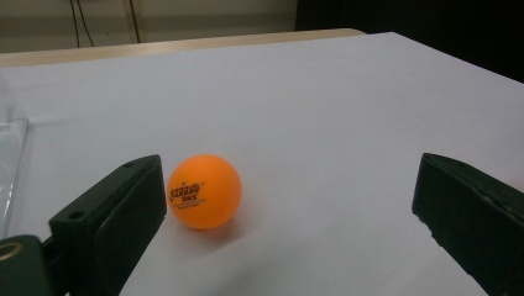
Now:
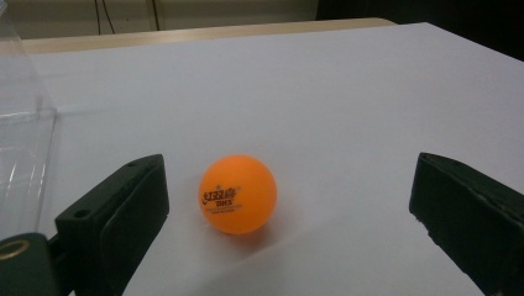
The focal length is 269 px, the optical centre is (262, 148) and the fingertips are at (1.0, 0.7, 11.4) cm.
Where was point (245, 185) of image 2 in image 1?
[208, 181]
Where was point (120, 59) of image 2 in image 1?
[96, 71]
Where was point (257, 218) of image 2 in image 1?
[222, 213]
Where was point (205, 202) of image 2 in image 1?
[172, 199]
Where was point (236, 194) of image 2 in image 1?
[200, 189]
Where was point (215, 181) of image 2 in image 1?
[181, 179]
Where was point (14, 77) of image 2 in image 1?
out of view
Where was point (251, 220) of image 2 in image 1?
[215, 214]
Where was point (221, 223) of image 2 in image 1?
[187, 218]
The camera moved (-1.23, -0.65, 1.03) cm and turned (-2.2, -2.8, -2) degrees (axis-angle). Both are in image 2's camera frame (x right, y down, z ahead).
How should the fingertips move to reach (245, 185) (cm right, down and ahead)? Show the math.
Same point in image 1: (208, 181)
Lens distortion: small
Corrected for the turn = (208, 181) rotated by (2.2, 2.8, 2) degrees = (221, 169)
Disparity in x = 221 - 245 = -24 px
Pixels from centre = 221 - 262 = -41 px
Depth = (focal length * move right - pixels from centre * move ahead) / disparity = (269 * (-1.23) - (-41) * 1.03) / (-24) = (-330.87 - (-42.23)) / (-24) = -288.64 / (-24) = 12.0 cm
Right of the camera = (x - centre x) * depth / focal length = (245 - 262) * 12.0 / 269 = -0.8 cm
Down from the camera = (y - centre y) * depth / focal length = (185 - 148) * 12.0 / 269 = 1.7 cm
From the fingertips = (right, down, depth) - fingertips = (-0.8, 1.7, 12.0) - (1.0, 0.7, 11.4) = (-1.8, 1.0, 0.6) cm
Between the fingers? maybe
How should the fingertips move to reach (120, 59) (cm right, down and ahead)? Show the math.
Same point in image 1: (96, 71)
Lens distortion: small
Corrected for the turn = (96, 71) rotated by (2.2, 2.8, 2) degrees = (115, 57)
Disparity in x = 115 - 120 = -5 px, too small to triangulate
Depth ≈ 27.4 cm
Right of the camera = (x - centre x) * depth / focal length = (120 - 262) * 27.4 / 269 = -14.5 cm
Down from the camera = (y - centre y) * depth / focal length = (59 - 148) * 27.4 / 269 = -9.1 cm
From the fingertips = (right, down, depth) - fingertips = (-14.5, -9.1, 27.4) - (1.0, 0.7, 11.4) = (-15.5, -9.8, 16.0) cm
Between the fingers? no
